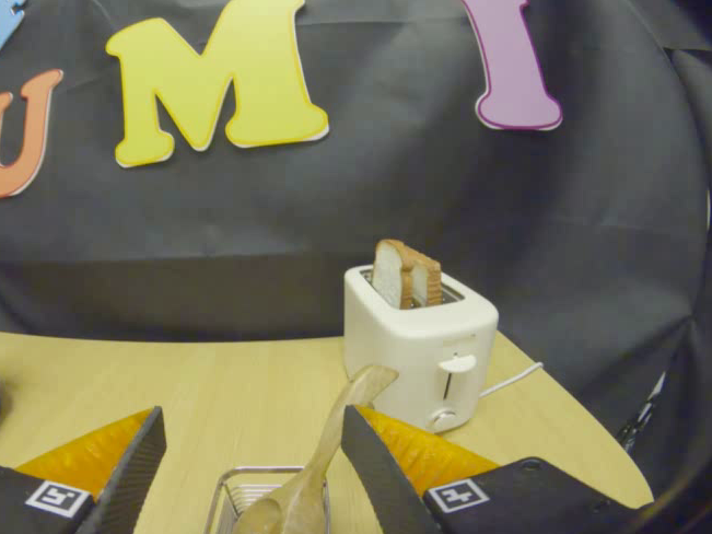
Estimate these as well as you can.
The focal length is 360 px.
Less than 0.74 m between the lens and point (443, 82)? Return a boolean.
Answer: True
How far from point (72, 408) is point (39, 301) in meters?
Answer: ~0.365 m.
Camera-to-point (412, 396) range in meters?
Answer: ~0.317 m.
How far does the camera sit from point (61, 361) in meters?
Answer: ~0.454 m.
